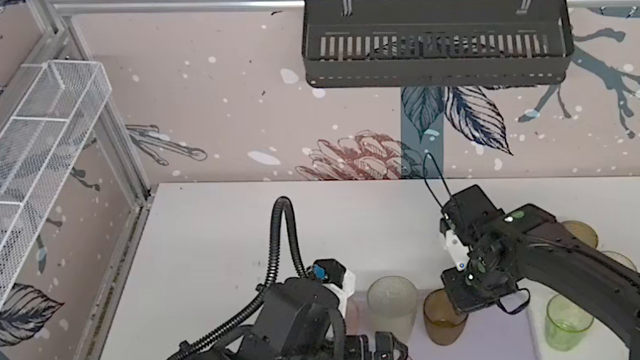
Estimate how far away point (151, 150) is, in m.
1.206
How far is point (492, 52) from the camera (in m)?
1.064
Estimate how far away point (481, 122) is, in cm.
117.0
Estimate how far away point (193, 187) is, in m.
1.250
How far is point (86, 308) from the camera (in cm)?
109.8
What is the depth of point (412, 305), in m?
0.927
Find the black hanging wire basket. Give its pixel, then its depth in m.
(344, 46), 0.947 m
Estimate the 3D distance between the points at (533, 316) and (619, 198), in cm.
35.8
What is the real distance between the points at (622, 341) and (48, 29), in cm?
96.0
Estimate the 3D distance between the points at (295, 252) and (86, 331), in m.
0.633
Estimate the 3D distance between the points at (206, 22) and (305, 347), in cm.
67.9
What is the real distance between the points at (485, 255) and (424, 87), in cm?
49.1
